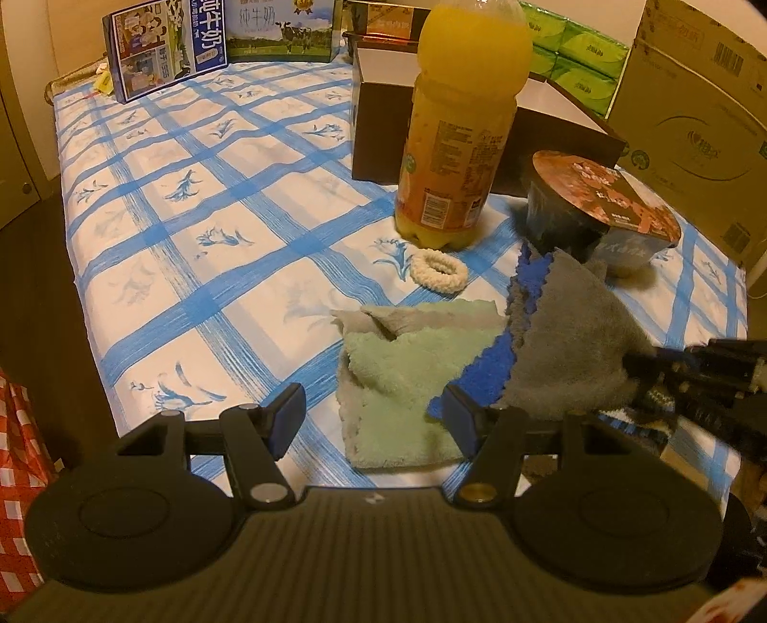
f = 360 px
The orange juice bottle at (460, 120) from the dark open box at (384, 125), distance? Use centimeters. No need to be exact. Just about 12 centimeters.
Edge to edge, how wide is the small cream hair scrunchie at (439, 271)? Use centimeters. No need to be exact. About 5 centimeters, judging by the image.
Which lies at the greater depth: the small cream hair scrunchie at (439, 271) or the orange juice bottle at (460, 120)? The small cream hair scrunchie, it's more distant.
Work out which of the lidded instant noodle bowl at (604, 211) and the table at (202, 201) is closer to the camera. The nearer one is the lidded instant noodle bowl.
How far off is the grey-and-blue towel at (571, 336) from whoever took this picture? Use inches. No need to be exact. I'd estimate 9 inches.
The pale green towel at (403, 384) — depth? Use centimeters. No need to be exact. 22 centimeters, roughly.
